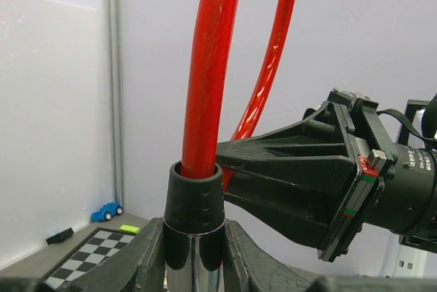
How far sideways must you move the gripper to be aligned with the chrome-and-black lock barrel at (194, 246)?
0.2 cm right
